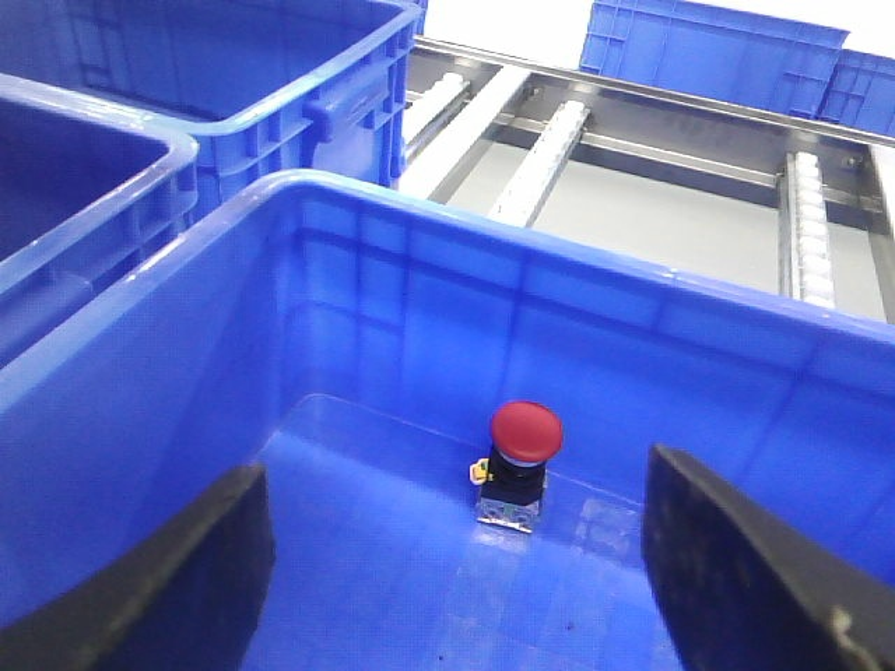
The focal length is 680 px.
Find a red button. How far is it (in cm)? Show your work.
Pixel: (526, 429)
Endpoints: (491, 431), (561, 431)
Span in pixels = 561 - 491 = 70 px
Actual span ≈ 3.6 cm
Depth = focal length * actual span / span in pixels = 680 * 3.6 / 70 = 35.0 cm
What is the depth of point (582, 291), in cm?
33.3
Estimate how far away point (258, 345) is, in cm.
37.3
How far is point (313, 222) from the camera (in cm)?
36.7
